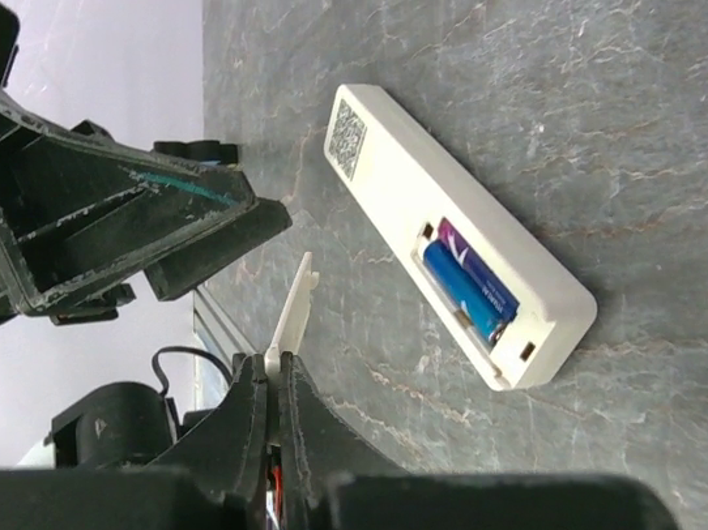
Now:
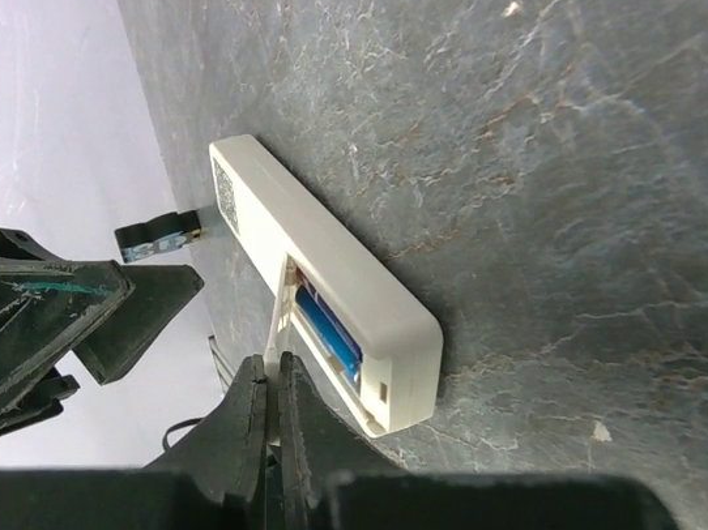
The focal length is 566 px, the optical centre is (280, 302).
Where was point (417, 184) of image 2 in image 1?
[618, 176]
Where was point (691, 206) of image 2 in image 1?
out of view
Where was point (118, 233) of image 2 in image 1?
[157, 145]
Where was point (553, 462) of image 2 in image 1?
[685, 438]
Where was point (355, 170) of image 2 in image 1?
[532, 149]
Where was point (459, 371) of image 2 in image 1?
[593, 348]
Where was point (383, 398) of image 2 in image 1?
[524, 357]
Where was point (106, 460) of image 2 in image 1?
[61, 368]
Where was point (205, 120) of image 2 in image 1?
[303, 59]
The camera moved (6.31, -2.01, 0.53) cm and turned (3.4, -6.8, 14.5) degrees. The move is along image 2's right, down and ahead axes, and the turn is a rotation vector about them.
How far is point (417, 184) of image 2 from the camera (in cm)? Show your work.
Match in image 1: (618, 176)
Lens distortion: small
Corrected for the turn = (618, 176) rotated by (-3.4, 6.8, -14.5) degrees = (667, 108)
Disparity in x = 667 − 417 = 250 px
Pixels from centre = 667 − 280 = 387 px
Depth = (focal length × move right − pixels from centre × move ahead) / disparity = (566 × 6.31 − 387 × 0.53) / 250 = (3571.46 − 205.11) / 250 = 3366.35 / 250 = 13.5 cm
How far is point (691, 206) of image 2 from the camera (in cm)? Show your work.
Match in image 1: out of view, so can't triangulate
Depth by eye ≈ 7.2 cm
